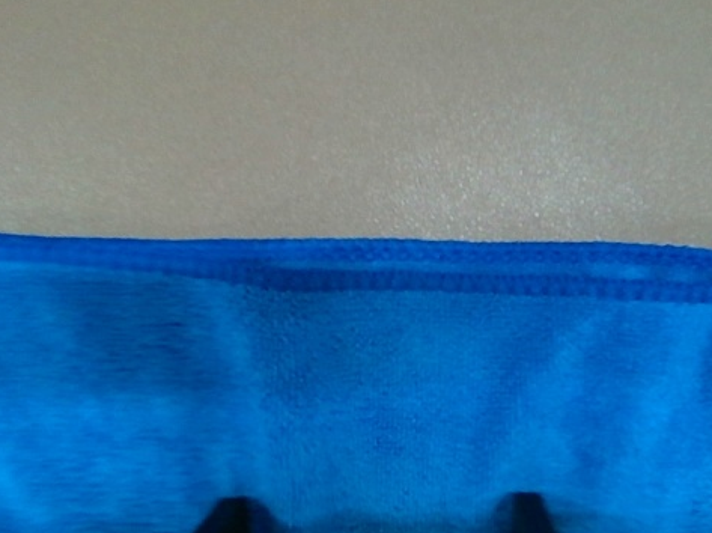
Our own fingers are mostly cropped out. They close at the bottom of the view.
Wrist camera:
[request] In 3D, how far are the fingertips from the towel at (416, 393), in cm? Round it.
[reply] Around 4 cm to the towel at (416, 393).
